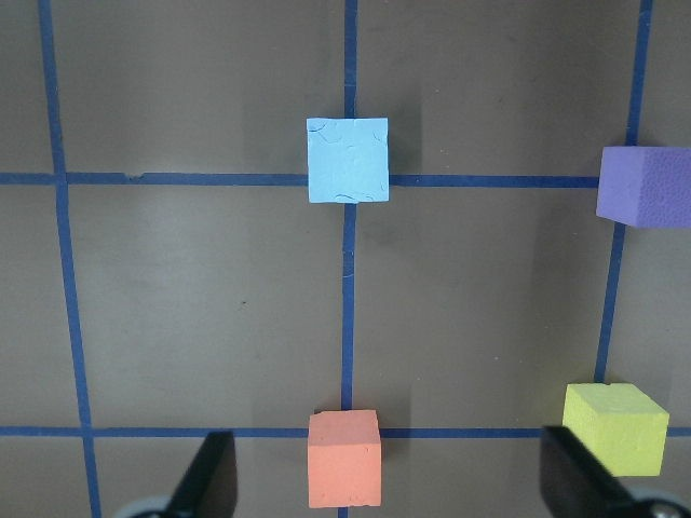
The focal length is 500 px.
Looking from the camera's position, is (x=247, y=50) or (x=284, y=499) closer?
(x=247, y=50)

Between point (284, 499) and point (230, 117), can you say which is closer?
point (230, 117)

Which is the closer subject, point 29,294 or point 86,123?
point 86,123

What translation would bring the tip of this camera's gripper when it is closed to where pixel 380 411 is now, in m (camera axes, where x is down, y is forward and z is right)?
(0.087, 0.315, 0.019)

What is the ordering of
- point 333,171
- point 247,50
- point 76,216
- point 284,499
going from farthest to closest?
point 284,499 → point 76,216 → point 247,50 → point 333,171

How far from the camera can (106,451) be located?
0.480 meters

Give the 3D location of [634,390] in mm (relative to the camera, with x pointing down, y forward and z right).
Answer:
(120, 459, 262)

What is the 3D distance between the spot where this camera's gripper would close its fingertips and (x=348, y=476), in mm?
290

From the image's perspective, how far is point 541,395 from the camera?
47.4cm

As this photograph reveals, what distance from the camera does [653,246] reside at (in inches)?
17.49

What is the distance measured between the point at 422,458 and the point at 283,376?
6.22 inches

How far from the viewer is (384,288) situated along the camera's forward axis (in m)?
0.449

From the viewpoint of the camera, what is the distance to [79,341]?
0.456 m

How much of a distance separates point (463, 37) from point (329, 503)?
0.401 meters

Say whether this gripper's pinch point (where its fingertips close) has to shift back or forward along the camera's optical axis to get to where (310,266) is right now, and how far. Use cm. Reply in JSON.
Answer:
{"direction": "forward", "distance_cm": 28.4}

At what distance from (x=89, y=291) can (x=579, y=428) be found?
17.85 inches

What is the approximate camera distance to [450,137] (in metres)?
0.421

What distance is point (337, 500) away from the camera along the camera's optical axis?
16.72 inches

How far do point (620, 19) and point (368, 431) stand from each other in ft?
1.311

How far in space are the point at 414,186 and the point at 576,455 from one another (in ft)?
1.065

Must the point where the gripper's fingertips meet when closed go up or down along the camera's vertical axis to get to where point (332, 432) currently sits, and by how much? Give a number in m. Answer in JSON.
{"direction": "down", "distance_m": 0.093}

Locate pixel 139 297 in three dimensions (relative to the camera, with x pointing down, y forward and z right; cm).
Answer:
(3.4, 44.8, -18.5)

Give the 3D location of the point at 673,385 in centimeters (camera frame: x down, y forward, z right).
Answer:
(12.0, 47.4, 30.9)

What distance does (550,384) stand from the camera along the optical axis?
471 mm

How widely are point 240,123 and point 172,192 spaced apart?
83mm

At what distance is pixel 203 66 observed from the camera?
40.7 centimetres

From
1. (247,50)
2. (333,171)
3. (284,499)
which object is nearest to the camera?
(333,171)
